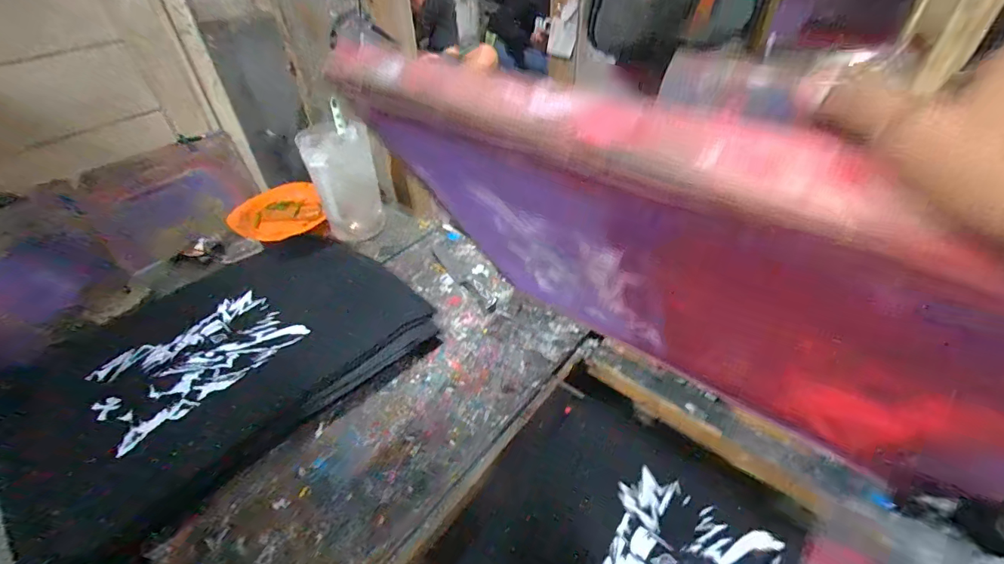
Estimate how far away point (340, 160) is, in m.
0.81
